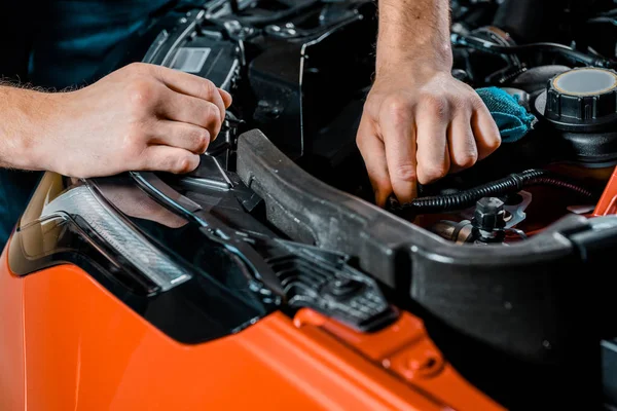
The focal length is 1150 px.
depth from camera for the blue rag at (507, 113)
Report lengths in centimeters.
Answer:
about 101.2 centimeters
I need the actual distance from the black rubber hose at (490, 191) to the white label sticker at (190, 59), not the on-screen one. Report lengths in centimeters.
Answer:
about 38.9 centimeters
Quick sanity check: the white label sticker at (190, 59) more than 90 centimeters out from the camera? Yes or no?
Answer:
yes
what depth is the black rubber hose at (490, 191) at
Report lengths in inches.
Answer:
about 37.3 inches
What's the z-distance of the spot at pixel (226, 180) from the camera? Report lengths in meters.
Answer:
about 0.961 meters
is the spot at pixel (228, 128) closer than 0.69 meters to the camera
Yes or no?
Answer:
no
